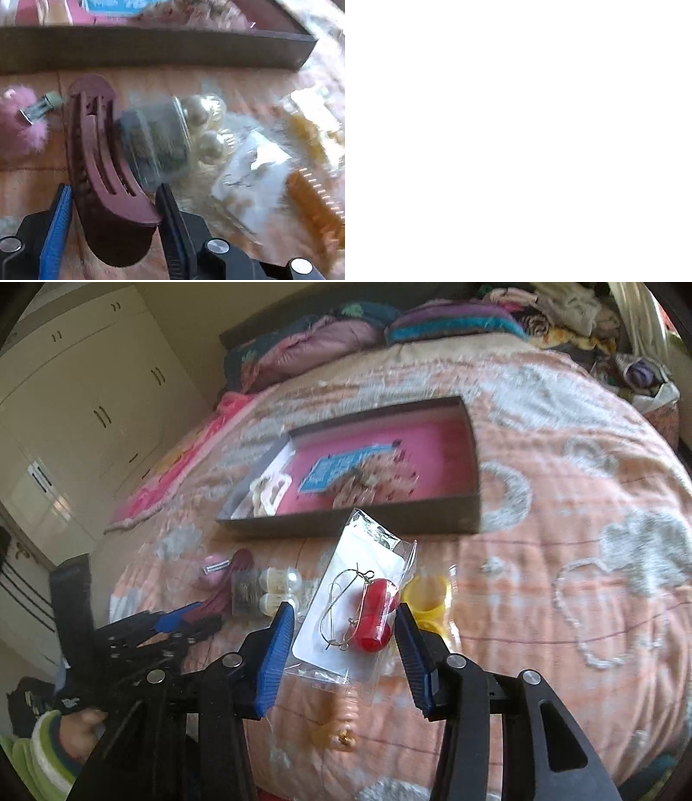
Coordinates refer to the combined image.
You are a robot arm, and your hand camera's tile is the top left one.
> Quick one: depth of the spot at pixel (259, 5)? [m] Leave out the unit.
0.324
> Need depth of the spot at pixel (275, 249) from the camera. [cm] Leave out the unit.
15.9
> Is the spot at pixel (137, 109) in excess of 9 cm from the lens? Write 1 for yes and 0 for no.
1
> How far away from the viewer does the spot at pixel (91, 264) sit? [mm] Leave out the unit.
124
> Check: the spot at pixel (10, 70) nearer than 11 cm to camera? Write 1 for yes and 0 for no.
0
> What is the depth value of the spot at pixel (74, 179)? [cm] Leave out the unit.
12.5
